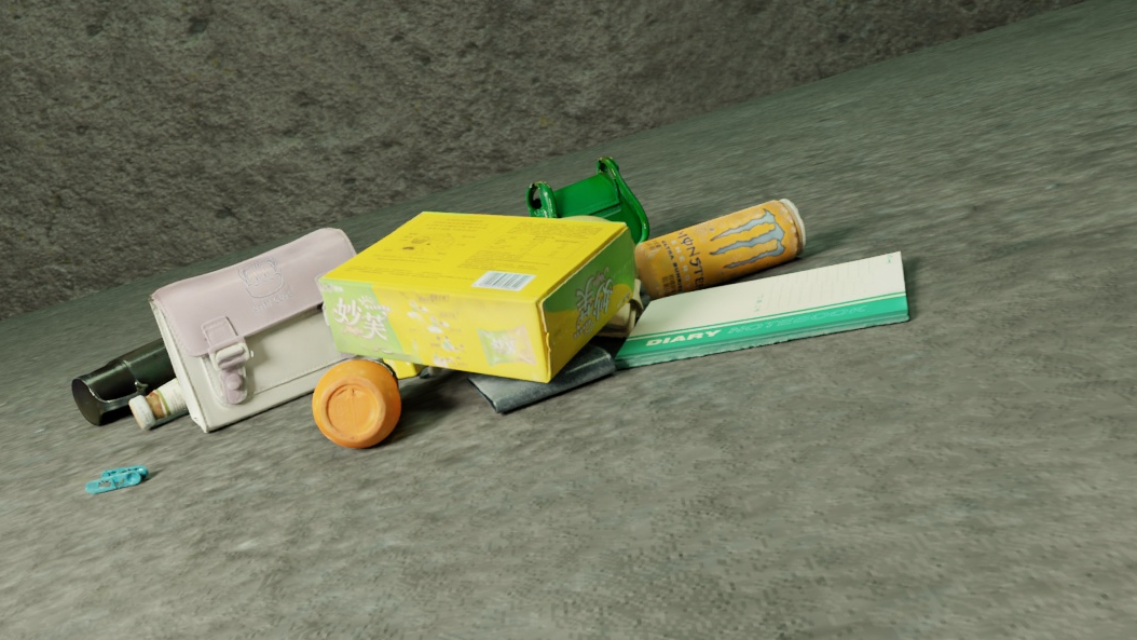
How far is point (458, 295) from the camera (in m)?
0.772
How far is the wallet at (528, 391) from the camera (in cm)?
78.3
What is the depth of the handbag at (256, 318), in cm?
97.5
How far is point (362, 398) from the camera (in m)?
0.763
